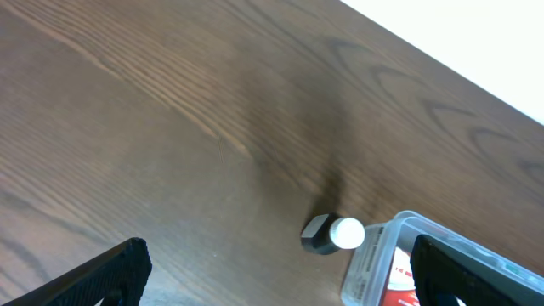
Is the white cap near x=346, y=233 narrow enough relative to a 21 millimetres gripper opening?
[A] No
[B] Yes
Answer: A
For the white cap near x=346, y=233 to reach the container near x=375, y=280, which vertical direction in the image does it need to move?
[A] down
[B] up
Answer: A
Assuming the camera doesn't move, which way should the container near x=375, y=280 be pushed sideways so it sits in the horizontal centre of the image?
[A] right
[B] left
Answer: B
